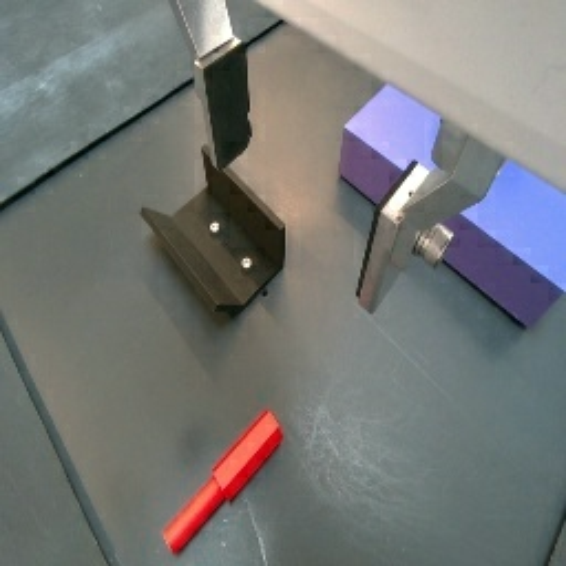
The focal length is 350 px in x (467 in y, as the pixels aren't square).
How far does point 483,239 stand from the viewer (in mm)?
312

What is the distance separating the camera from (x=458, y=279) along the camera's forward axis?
1.152 feet

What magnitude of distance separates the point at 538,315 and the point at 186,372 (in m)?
0.318

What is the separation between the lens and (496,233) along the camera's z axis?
0.306 m

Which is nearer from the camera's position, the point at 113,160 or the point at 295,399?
the point at 295,399

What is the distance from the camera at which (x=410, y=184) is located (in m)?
0.111

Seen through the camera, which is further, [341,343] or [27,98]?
[27,98]

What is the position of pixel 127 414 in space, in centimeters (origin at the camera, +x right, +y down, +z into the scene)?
(-12.8, 8.5, 29.3)

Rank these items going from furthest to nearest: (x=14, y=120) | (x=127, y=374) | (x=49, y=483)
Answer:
(x=14, y=120) > (x=127, y=374) > (x=49, y=483)

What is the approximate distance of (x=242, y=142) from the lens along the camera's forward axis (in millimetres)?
187

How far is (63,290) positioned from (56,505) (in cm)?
16.2

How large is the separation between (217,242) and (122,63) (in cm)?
24.2

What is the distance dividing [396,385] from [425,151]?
0.600 feet

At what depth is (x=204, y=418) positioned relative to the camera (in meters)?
0.292

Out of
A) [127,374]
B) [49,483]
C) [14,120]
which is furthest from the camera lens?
[14,120]

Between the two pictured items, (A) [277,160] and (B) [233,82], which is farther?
(A) [277,160]

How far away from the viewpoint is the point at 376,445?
282 mm

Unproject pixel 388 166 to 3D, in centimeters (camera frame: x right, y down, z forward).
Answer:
(11.4, -8.9, 35.3)

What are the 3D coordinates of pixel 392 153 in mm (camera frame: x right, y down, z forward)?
(118, -99, 351)

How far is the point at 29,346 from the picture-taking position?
320mm

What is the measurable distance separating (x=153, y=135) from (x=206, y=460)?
1.047 feet

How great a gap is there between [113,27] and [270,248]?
12.33 inches

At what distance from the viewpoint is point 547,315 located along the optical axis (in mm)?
333
